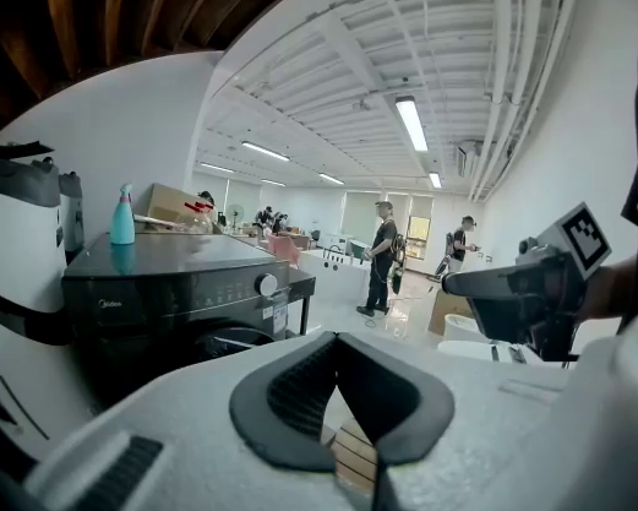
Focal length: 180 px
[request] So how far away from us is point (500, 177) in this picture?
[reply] Roughly 241 cm.
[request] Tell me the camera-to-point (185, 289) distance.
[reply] The depth is 37 cm.
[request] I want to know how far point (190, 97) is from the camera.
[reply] That's 116 cm.
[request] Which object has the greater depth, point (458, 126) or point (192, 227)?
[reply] Point (458, 126) is further.
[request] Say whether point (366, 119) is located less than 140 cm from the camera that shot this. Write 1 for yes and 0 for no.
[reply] 0
